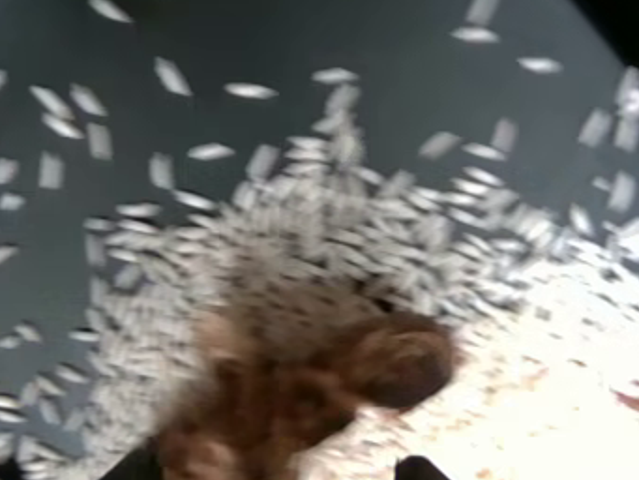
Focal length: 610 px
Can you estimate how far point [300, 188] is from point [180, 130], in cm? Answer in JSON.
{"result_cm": 2.5}
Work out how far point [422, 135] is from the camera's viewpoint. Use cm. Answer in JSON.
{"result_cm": 11.4}
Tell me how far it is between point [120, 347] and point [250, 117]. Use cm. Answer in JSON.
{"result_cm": 5.4}
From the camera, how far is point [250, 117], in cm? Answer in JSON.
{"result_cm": 11.3}
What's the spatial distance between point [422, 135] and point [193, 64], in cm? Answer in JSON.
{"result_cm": 4.4}
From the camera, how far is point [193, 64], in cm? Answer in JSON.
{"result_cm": 11.1}
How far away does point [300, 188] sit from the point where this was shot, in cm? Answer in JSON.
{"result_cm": 11.6}
